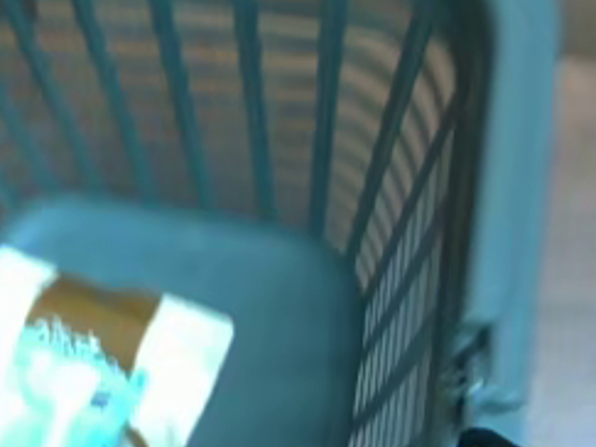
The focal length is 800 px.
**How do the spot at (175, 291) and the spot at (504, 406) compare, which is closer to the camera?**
spot at (504, 406)

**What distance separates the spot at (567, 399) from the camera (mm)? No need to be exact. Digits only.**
476

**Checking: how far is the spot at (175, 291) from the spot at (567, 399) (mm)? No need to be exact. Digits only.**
221

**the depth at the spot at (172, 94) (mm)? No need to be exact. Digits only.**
369

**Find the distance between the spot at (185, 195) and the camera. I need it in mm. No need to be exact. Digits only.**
458

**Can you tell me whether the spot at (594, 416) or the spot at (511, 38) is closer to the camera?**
spot at (511, 38)

